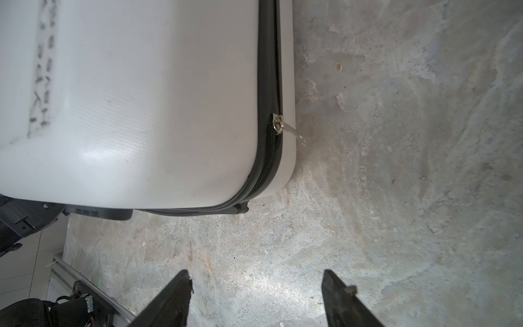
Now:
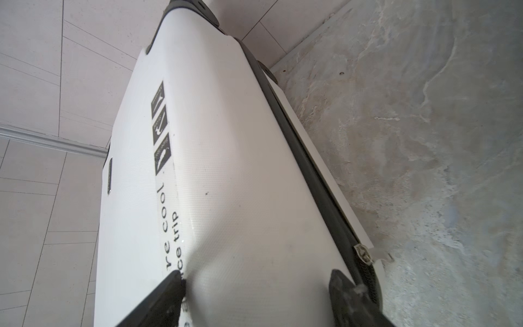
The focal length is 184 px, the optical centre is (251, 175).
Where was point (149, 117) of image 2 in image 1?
out of view
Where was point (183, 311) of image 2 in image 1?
moved
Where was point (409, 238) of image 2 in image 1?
[388, 76]
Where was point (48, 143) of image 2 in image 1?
out of view
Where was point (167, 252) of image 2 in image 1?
moved
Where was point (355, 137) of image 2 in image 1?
out of view
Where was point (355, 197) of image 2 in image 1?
[346, 43]
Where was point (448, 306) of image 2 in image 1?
[404, 129]
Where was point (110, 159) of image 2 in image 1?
out of view
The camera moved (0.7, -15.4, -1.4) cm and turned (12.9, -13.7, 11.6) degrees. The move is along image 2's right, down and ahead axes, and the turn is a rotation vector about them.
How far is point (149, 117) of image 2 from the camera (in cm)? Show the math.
Match in image 1: out of view, so can't triangulate
Depth by eye: about 17.1 cm
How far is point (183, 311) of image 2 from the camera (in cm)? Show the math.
Match in image 1: it moved, so can't triangulate
Depth by eye: about 9.0 cm
